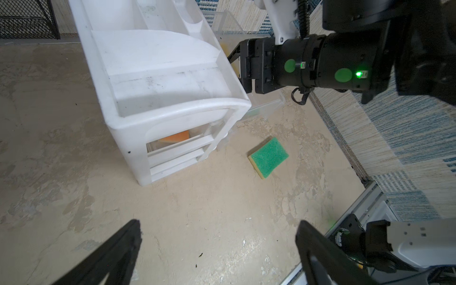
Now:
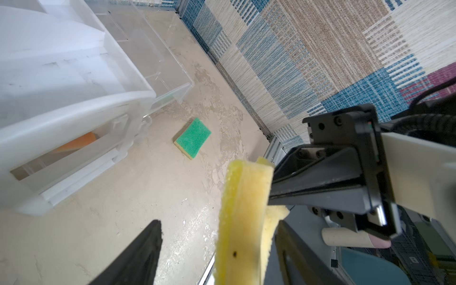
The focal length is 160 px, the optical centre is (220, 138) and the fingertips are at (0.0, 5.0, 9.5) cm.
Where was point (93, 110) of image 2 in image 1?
[206, 107]
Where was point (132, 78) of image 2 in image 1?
[233, 88]
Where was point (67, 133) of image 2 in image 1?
[183, 123]
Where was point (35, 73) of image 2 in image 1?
[171, 78]
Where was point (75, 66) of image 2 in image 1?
[195, 75]
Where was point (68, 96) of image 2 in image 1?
[188, 97]
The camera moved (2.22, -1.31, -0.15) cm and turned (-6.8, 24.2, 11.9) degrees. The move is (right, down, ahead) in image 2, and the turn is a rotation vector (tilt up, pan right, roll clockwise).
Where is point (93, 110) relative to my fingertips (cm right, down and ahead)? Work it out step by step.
In image 1: (206, 107)
Lens distortion: small
Corrected for the turn = (206, 107) rotated by (6.8, -24.2, -11.9) degrees = (119, 92)
Parallax in x = 119 - 93 = 26 px
Pixels from centre = 119 - 220 = -101 px
Depth = (focal length * move right - pixels from centre * move ahead) / parallax = (160 * 2.22 - (-101) * (-0.15)) / 26 = (355.2 - 15.15) / 26 = 340.05 / 26 = 13.1 cm
Right of the camera = (x - centre x) * depth / focal length = (93 - 220) * 13.1 / 160 = -10.4 cm
Down from the camera = (y - centre y) * depth / focal length = (110 - 138) * 13.1 / 160 = -2.3 cm
Offset = (right, down, depth) - fingertips = (-10.4, -2.3, 13.1) - (0.0, 5.0, 9.5) = (-10.4, -7.3, 3.6) cm
Is that point where the fingertips would close? no
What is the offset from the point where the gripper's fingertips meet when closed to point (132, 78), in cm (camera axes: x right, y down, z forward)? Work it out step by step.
In image 1: (233, 88)
Lens distortion: small
Corrected for the turn = (233, 88) rotated by (6.8, -24.2, -11.9) degrees = (148, 67)
Parallax in x = 148 - 132 = 16 px
Pixels from centre = 148 - 220 = -72 px
Depth = (focal length * move right - pixels from centre * move ahead) / parallax = (160 * 2.22 - (-72) * (-0.15)) / 16 = (355.2 - 10.8) / 16 = 344.4 / 16 = 21.5 cm
Right of the camera ≈ -11.8 cm
Down from the camera ≈ -7.6 cm
Offset = (right, down, depth) - fingertips = (-11.8, -7.6, 21.5) - (0.0, 5.0, 9.5) = (-11.8, -12.6, 12.0) cm
Is that point where the fingertips would close? no
